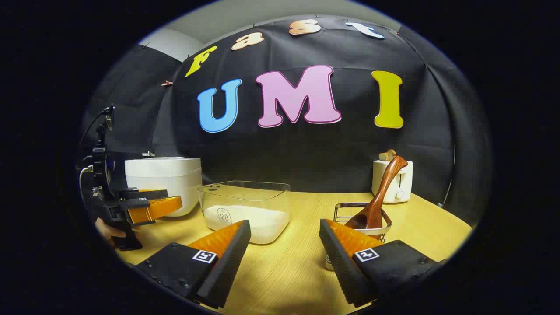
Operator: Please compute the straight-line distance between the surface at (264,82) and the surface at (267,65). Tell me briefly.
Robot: Measured in 3D, the distance from the surface at (264,82) to the surface at (267,65) is 4.6 inches.
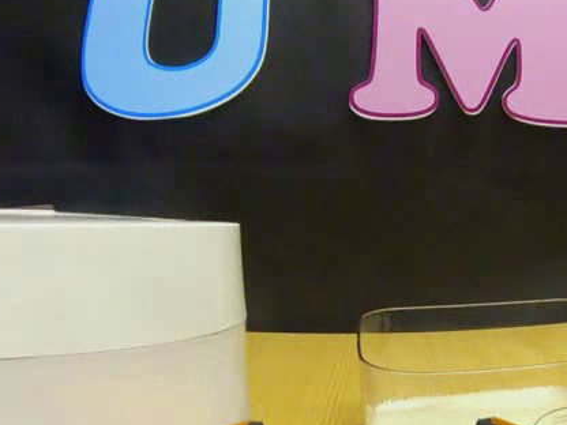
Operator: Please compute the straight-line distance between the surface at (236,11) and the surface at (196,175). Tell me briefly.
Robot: Measured in 3D, the distance from the surface at (236,11) to the surface at (196,175) is 10.5 inches.
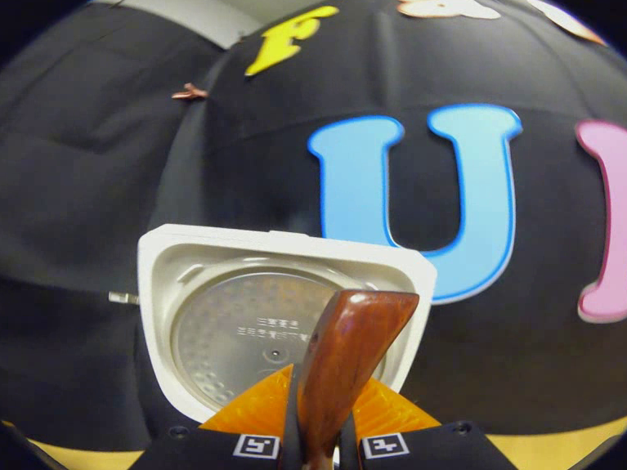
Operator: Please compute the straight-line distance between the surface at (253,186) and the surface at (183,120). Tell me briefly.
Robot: Measured in 3D, the distance from the surface at (253,186) to the surface at (183,120) is 17.2 inches.
